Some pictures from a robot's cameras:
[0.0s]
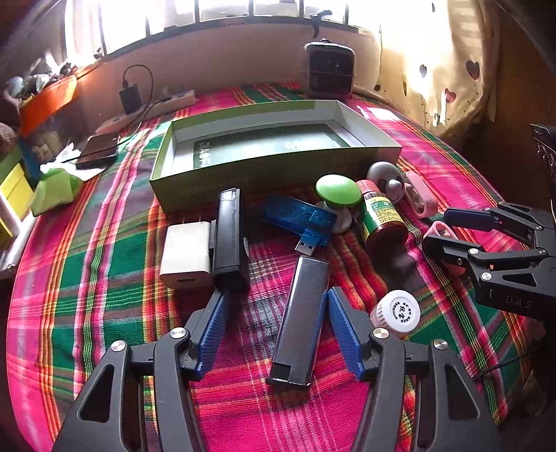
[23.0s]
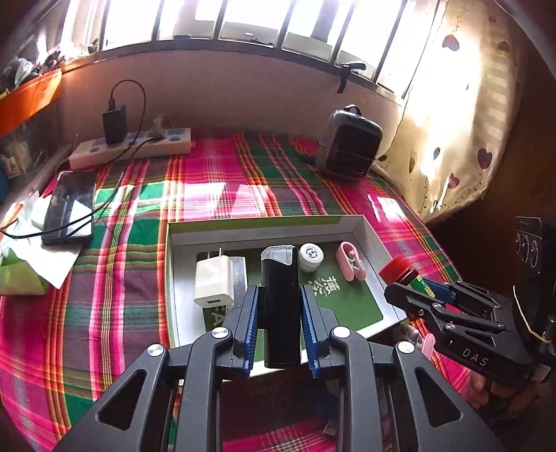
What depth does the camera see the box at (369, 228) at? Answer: 26.5 cm
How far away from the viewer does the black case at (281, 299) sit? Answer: 10.6 cm
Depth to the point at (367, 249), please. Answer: 27.0 cm
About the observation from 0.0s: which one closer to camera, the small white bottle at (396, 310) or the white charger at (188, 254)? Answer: The small white bottle
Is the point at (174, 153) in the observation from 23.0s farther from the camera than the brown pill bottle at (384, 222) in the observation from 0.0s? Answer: Yep
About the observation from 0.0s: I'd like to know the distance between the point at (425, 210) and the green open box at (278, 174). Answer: 13.3 cm
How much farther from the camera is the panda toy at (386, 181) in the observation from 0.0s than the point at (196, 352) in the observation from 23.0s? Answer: 10.0 cm
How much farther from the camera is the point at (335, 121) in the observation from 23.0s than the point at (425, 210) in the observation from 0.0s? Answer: 17.7 cm
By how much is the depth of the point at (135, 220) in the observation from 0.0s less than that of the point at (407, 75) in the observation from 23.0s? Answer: 26.7 cm
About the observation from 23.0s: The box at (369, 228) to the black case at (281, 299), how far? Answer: 20.3 cm
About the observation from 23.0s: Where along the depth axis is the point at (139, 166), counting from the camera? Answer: 29.3 cm
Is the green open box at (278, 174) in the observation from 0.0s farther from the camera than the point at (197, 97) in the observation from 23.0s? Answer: Nope
